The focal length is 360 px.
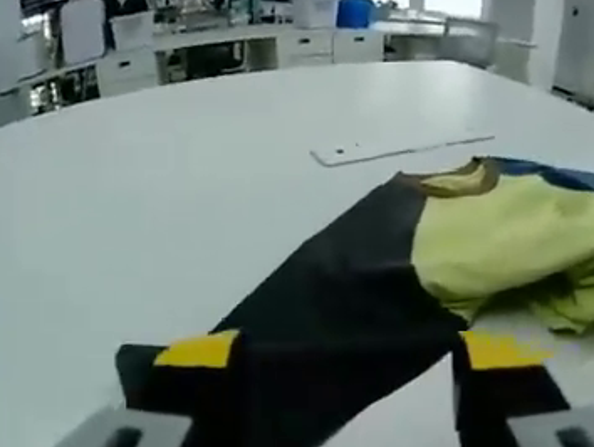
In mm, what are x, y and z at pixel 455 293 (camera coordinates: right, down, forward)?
(103, 48, 213)

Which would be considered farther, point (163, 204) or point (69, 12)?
point (69, 12)

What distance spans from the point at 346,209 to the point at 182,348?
10.11 inches

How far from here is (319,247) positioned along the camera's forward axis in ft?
0.94

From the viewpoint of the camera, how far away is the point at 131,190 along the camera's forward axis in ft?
1.27

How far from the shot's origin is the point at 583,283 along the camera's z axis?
0.18m

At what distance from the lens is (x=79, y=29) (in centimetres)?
161.1

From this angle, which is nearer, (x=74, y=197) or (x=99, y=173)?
(x=74, y=197)

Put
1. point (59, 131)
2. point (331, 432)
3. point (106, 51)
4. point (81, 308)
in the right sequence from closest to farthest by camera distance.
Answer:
1. point (331, 432)
2. point (81, 308)
3. point (59, 131)
4. point (106, 51)

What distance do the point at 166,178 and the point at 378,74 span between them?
2.159 feet

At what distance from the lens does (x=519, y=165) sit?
0.38 m

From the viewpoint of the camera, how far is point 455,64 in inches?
39.58

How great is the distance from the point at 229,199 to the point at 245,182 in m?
0.04

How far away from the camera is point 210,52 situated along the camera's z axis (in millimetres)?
2864

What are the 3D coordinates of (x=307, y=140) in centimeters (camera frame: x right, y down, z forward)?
(1.4, -11.5, 48.2)

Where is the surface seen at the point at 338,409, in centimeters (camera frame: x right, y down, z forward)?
(1.9, 10.1, 17.2)

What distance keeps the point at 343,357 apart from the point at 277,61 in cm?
228.3

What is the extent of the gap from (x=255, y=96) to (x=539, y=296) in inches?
24.75

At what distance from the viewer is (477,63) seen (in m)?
2.31

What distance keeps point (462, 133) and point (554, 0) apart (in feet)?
15.26

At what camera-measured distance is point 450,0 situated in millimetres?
4797

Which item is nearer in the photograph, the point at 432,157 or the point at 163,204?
the point at 163,204

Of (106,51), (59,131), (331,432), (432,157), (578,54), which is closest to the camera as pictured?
(331,432)
